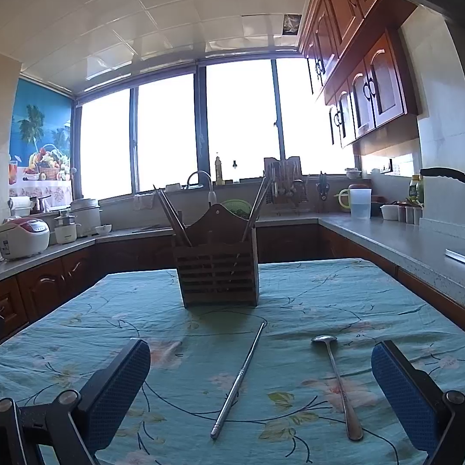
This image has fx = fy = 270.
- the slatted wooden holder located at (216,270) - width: 149 millimetres
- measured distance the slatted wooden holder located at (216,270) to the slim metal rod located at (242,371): 220 millimetres
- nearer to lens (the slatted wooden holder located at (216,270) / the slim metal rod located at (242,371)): the slim metal rod
